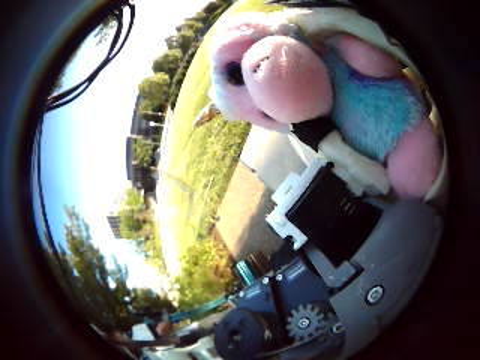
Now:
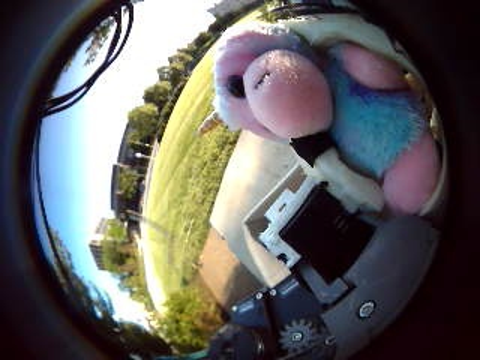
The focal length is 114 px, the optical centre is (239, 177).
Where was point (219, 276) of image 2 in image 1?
[235, 228]
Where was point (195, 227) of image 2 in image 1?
[215, 182]
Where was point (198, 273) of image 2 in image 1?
[215, 227]
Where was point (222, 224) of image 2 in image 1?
[253, 157]
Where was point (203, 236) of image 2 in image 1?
[222, 190]
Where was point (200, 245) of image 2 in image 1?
[218, 199]
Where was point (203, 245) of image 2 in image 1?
[221, 198]
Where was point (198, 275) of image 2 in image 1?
[214, 229]
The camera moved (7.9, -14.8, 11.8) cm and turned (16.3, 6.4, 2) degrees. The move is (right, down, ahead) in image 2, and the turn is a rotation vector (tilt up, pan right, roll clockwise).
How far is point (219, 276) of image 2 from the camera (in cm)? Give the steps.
In image 1: (235, 228)
Lens distortion: too large to triangulate
Estimated depth ≈ 119.7 cm
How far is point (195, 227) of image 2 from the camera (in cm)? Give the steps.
In image 1: (215, 182)
Lens distortion: small
Corrected for the turn = (215, 182) rotated by (-16.3, -6.4, -2) degrees = (200, 218)
Parallax in y = 218 - 227 = -9 px, too small to triangulate
Estimated depth ≈ 171.5 cm
